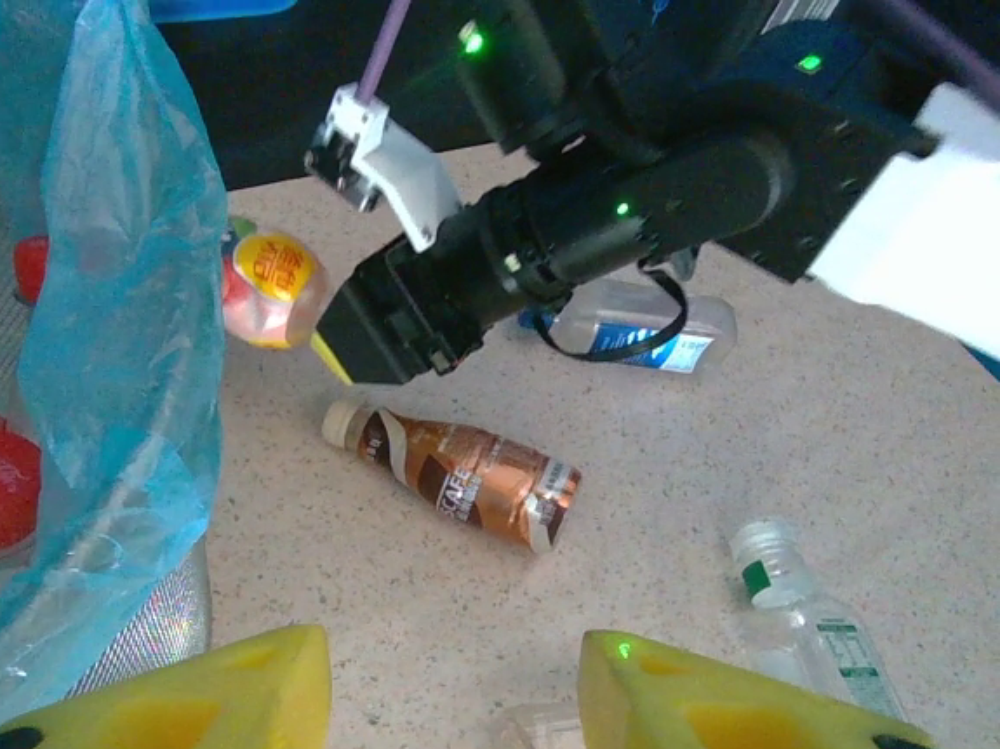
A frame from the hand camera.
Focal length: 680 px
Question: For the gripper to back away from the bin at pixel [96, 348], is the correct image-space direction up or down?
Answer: down

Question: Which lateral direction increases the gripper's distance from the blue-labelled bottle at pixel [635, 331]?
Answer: left

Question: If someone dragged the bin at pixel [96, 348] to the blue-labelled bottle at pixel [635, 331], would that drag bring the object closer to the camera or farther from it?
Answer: farther

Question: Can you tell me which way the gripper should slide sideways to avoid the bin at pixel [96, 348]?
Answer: right

